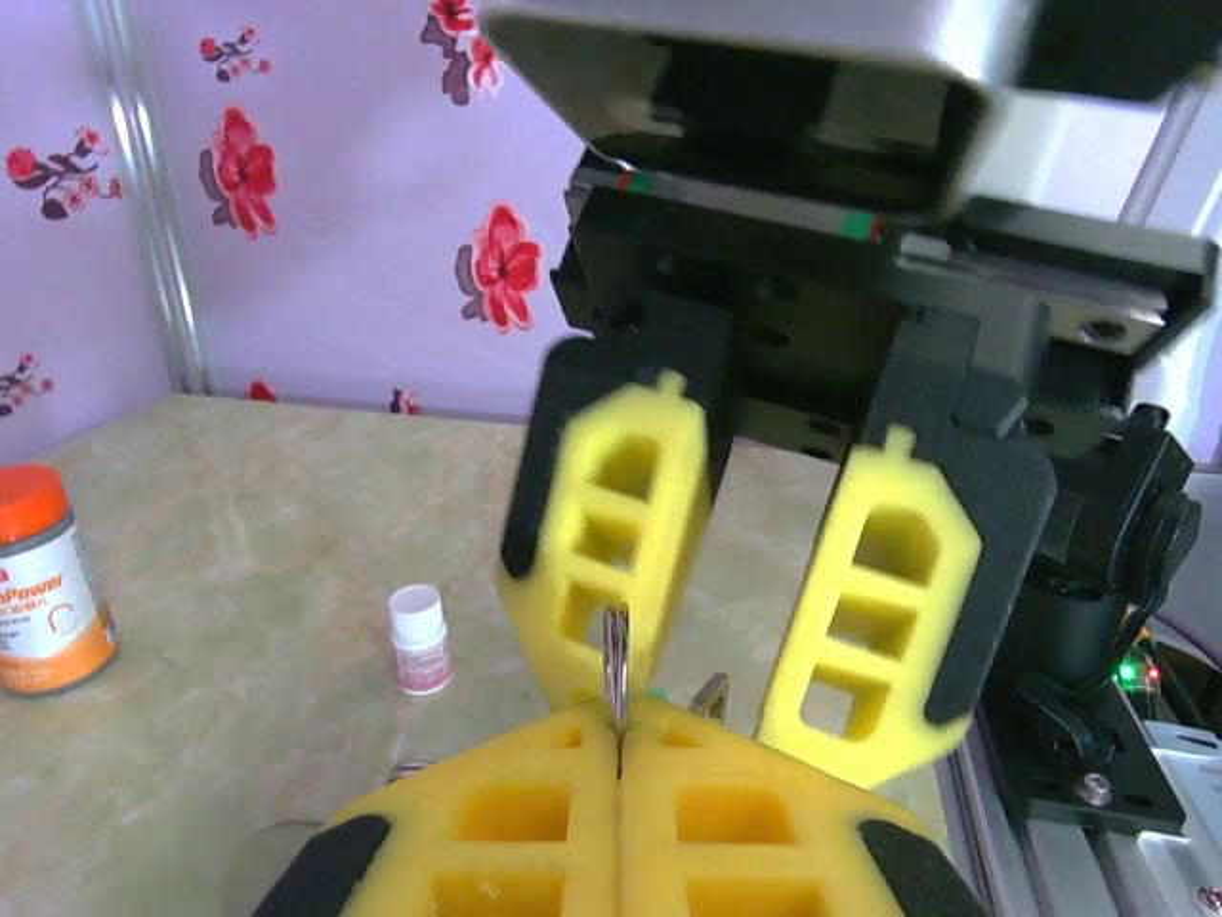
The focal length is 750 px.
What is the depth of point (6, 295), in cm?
63.1
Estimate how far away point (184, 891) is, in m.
0.29
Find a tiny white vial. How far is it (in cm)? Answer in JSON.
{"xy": [419, 637], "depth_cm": 37.0}
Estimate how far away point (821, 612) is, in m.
0.10
